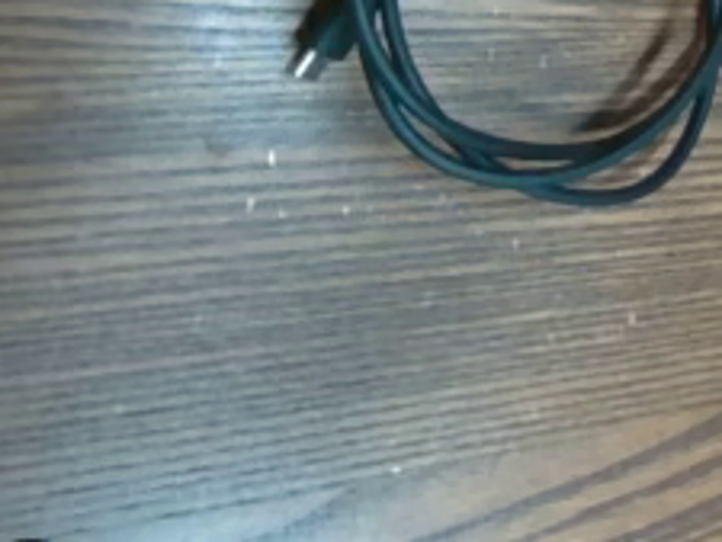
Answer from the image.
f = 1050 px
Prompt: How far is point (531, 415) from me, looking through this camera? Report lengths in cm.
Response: roughly 26.0 centimeters

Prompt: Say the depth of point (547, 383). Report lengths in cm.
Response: roughly 25.8 centimeters

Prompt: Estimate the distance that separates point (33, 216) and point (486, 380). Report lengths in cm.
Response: roughly 10.5 centimeters

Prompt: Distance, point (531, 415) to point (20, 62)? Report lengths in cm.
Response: roughly 13.8 centimeters

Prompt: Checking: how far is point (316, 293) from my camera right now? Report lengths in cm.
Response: roughly 24.0 centimeters

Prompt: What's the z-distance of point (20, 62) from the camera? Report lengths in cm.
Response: roughly 21.6 centimeters

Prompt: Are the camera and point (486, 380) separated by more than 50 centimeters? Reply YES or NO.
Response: NO

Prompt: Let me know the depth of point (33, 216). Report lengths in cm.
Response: roughly 22.3 centimeters

